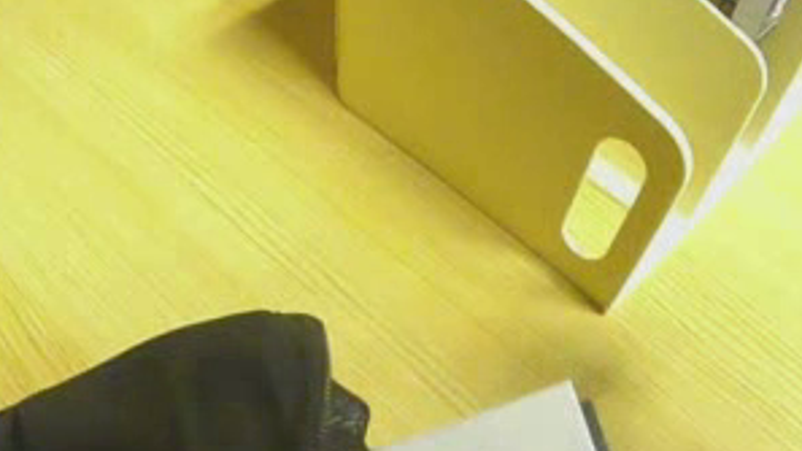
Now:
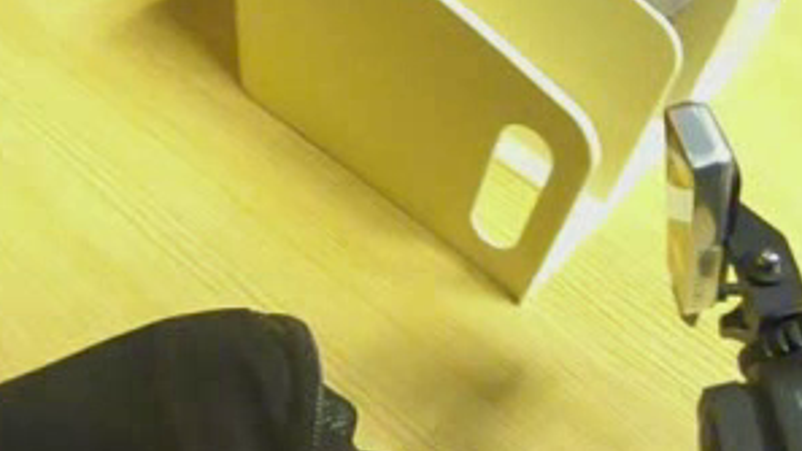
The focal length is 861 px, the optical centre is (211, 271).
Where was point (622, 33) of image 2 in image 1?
[712, 54]
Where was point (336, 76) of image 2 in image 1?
[437, 87]
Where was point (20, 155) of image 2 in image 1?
[124, 153]
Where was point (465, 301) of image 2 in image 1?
[553, 310]
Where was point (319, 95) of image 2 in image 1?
[419, 105]
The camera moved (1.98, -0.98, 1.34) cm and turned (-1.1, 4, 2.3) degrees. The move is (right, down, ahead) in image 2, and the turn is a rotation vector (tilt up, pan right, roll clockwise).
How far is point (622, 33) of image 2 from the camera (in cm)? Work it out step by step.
Match in image 1: (712, 54)
Lens distortion: too large to triangulate
Depth: about 34.7 cm
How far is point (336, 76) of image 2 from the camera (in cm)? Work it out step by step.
Match in image 1: (437, 87)
Lens distortion: too large to triangulate
Depth: about 41.0 cm
